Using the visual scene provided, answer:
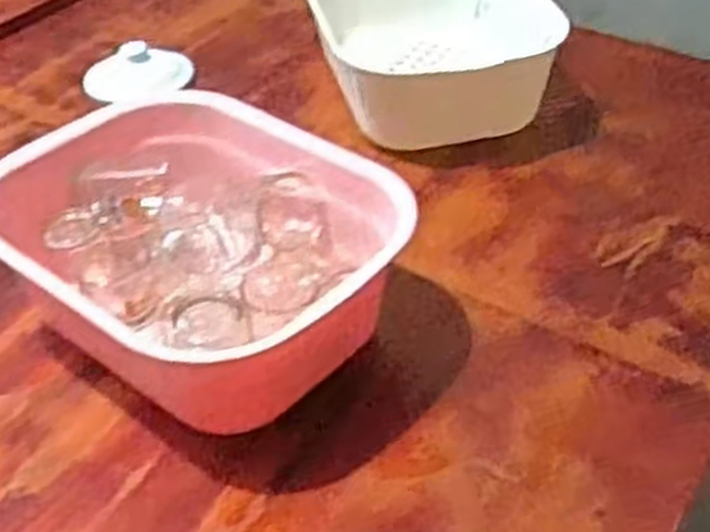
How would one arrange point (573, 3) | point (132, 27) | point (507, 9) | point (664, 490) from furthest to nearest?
point (573, 3) → point (132, 27) → point (507, 9) → point (664, 490)

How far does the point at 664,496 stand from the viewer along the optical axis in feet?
1.984

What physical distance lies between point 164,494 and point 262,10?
0.703 meters

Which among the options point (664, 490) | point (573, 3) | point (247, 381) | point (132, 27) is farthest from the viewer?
point (573, 3)

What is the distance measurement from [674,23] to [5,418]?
5.547ft

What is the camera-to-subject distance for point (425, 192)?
2.851 feet

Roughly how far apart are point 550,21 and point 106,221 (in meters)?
0.509

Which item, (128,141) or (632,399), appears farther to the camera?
(128,141)

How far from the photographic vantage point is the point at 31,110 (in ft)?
3.321

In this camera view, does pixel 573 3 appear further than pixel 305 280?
Yes

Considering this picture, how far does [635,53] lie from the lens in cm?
99.4

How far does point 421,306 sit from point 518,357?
0.327 feet

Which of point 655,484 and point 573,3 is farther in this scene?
point 573,3

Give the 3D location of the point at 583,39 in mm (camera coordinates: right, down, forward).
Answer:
(239, -237, 1024)

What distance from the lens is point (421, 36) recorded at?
1036 millimetres

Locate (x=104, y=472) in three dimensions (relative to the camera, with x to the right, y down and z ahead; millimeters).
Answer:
(-163, 134, 640)

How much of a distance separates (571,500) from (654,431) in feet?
0.273

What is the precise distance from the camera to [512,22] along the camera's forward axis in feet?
3.350

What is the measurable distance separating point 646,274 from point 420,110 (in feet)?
0.865

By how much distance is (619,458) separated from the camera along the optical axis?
636 mm

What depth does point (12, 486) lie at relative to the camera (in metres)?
0.641

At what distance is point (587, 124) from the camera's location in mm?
942

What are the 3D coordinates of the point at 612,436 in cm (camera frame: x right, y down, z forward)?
(17.1, 11.3, 65.2)
